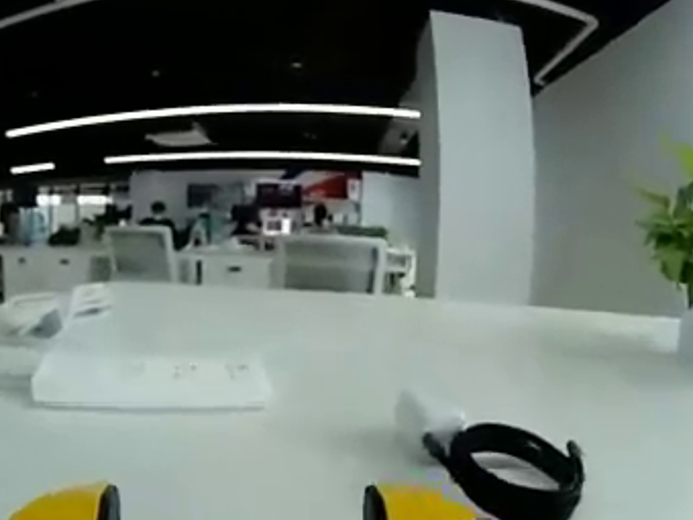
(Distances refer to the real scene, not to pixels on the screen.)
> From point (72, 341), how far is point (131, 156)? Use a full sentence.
The straight-line distance between point (72, 341) and point (131, 156) is 4.79 meters.
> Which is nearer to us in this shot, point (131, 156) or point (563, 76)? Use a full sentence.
In the depth comparison of point (131, 156) and point (563, 76), the closer one is point (563, 76).
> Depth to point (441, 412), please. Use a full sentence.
Point (441, 412) appears at a camera distance of 0.28 meters.
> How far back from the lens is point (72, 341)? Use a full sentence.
From where the picture was taken, point (72, 341) is about 0.47 meters away.
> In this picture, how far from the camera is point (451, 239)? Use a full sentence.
Point (451, 239) appears at a camera distance of 2.84 meters.
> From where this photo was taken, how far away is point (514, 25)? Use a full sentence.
In camera coordinates, point (514, 25) has a depth of 2.72 meters.
